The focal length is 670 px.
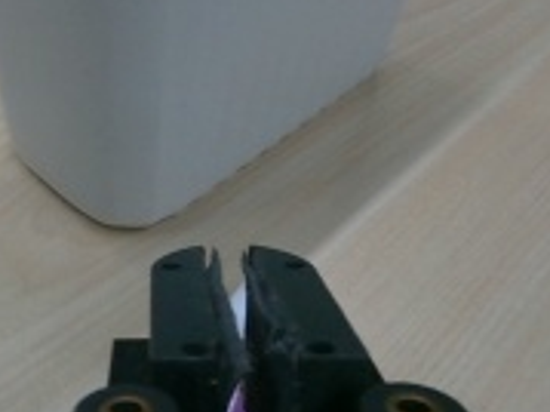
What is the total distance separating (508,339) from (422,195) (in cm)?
5.6

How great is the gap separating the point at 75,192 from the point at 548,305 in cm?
14.3

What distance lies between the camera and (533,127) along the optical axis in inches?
10.46

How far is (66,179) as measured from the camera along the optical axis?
0.19 m

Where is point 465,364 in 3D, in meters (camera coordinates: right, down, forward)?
(0.051, 0.043, 0.188)

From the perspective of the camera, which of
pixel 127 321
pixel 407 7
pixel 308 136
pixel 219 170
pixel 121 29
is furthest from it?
pixel 407 7

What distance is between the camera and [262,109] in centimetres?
20.9

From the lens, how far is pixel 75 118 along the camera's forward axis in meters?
0.17

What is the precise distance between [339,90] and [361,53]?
0.01 meters

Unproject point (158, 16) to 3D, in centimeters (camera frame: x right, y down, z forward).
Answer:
(-2.6, -4.1, 14.6)

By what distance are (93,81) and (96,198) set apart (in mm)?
43

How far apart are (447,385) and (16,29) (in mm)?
145

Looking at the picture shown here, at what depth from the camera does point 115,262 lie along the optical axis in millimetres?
192

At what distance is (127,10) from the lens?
0.14 m

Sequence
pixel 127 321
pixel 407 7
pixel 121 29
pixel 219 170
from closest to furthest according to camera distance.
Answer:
pixel 121 29, pixel 127 321, pixel 219 170, pixel 407 7

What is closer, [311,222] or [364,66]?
[311,222]

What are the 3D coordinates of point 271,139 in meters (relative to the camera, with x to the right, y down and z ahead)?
(-0.002, -0.022, 0.228)

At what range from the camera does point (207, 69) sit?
0.17 m

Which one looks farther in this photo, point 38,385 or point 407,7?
point 407,7

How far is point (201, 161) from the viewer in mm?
195

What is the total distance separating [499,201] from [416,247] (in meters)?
0.04

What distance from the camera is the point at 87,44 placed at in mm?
150
